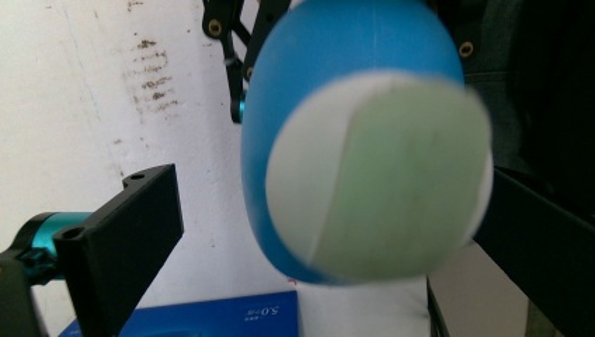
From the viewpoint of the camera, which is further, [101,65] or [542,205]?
[101,65]

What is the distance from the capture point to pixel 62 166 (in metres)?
0.294

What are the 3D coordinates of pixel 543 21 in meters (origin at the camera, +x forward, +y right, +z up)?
(0.288, 0.234, 0.140)

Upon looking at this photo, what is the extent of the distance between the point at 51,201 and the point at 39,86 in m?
0.112

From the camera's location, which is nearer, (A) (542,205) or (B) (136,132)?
(A) (542,205)

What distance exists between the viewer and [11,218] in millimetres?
305

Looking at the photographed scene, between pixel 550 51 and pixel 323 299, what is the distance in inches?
13.34

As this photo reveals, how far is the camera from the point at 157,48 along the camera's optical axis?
0.892 feet

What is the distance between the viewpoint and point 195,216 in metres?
0.310

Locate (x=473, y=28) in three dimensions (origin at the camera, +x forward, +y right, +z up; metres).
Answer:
(0.112, 0.065, 0.052)

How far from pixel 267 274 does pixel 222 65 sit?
217mm

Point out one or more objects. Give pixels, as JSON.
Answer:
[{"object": "cap", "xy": [379, 174]}]

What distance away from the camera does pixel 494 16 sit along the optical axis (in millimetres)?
327

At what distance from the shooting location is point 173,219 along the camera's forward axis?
0.316ft

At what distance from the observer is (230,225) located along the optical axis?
1.029 feet

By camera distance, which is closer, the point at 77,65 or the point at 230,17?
the point at 230,17

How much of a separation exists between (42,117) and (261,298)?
277mm

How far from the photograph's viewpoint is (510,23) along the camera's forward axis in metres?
0.322
